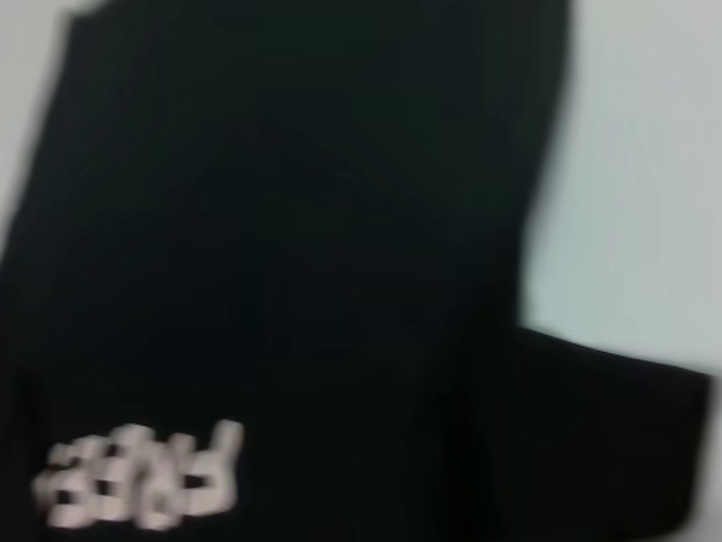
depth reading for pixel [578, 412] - 0.318 metres.
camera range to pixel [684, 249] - 0.320 metres.
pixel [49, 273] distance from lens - 0.648 metres.
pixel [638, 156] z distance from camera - 0.350 metres.
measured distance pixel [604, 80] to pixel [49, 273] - 0.441 metres.
